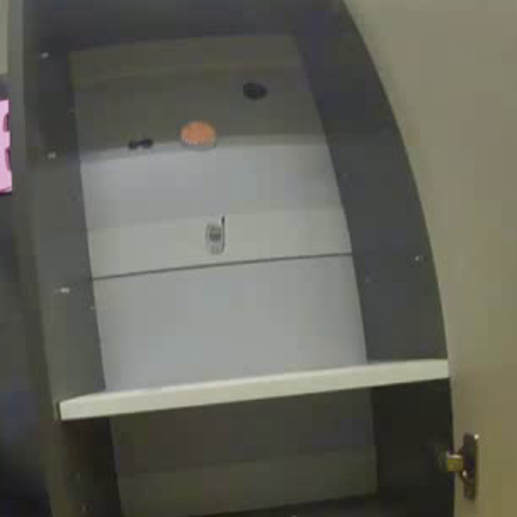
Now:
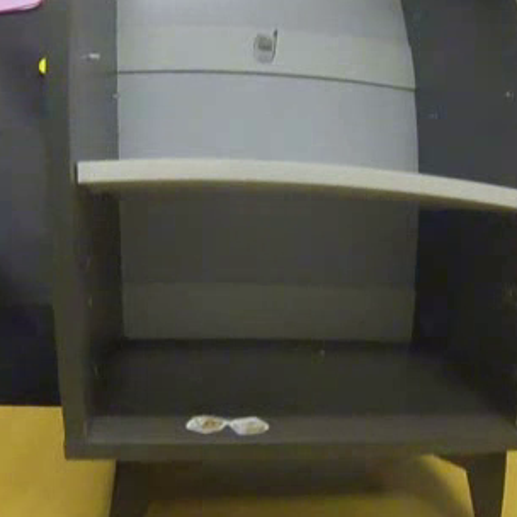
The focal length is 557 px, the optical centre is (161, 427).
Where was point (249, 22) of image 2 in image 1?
[199, 211]
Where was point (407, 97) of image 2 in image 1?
[346, 263]
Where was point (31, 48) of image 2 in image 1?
[17, 237]
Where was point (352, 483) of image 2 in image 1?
out of view
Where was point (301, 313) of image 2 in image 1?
[274, 481]
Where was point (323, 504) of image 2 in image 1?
out of view
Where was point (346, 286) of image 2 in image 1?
[310, 452]
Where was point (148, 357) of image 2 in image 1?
out of view
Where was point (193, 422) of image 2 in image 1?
out of view
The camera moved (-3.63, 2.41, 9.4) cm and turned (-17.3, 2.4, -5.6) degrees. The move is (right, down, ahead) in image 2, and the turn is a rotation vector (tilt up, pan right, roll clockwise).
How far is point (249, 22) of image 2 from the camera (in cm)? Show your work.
Match in image 1: (199, 211)
Lens distortion: too large to triangulate
Estimated depth ≈ 43.8 cm
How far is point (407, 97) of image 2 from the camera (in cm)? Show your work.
Match in image 1: (346, 263)
Lens distortion: too large to triangulate
Estimated depth ≈ 46.4 cm
